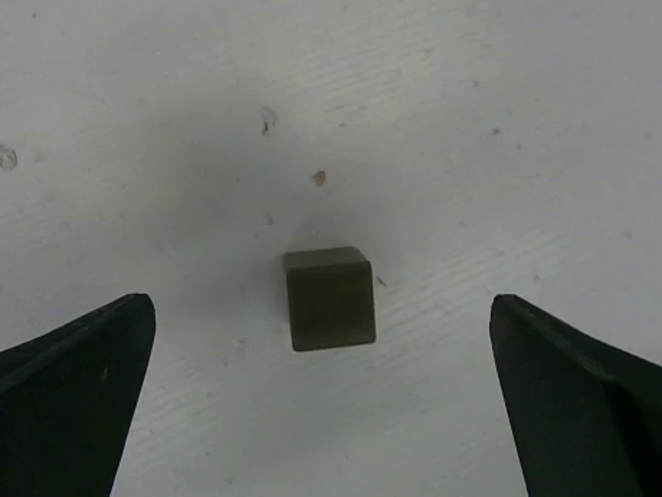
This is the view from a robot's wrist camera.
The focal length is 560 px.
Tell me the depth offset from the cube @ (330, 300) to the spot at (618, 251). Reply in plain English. Seen from the camera, the spot at (618, 251) lies further off than the cube @ (330, 300) by about 46 millimeters.
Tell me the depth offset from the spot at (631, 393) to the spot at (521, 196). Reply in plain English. Seen from the camera, the spot at (521, 196) lies further off than the spot at (631, 393) by about 146 millimeters.
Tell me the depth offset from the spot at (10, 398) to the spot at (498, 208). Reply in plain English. Seen from the camera, the spot at (498, 208) lies further off than the spot at (10, 398) by about 133 millimeters.
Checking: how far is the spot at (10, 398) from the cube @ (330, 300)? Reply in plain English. Going straight from the spot at (10, 398) to the cube @ (330, 300) covers 111 millimeters.
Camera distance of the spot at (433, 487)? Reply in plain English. The distance from the camera to the spot at (433, 487) is 246 millimeters.
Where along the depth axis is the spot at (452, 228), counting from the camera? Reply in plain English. The spot at (452, 228) sits 223 millimeters from the camera.
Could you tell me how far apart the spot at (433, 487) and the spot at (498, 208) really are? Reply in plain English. As the crow flies, the spot at (433, 487) to the spot at (498, 208) is 126 millimeters.
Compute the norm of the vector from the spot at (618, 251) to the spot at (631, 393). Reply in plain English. The actual distance between the spot at (618, 251) and the spot at (631, 393) is close to 178 millimeters.
